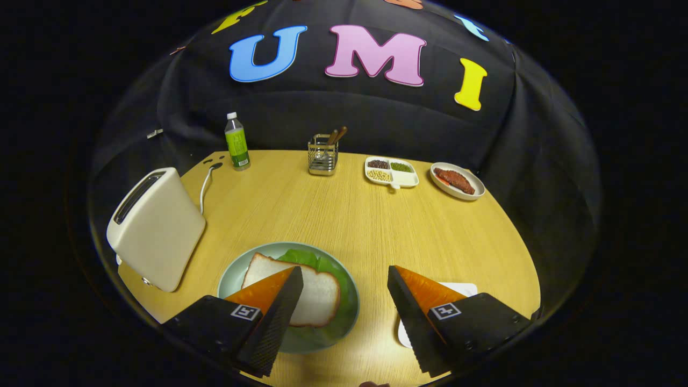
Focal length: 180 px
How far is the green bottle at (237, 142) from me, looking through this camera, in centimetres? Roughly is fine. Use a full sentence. Measured from the camera, the green bottle at (237, 142) is 43 cm away.
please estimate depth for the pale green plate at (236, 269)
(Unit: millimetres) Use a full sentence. The depth of the pale green plate at (236, 269) is 208 mm.
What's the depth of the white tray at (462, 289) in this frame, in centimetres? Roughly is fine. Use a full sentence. In this image, the depth of the white tray at (462, 289) is roughly 21 cm.
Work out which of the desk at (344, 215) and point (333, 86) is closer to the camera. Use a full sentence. Comparing how far the desk at (344, 215) and point (333, 86) are from the camera, the nearer is the desk at (344, 215).
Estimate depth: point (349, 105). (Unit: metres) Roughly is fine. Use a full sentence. Relative to the camera, point (349, 105) sits at a depth of 0.54 m.
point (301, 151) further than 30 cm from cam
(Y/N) Y
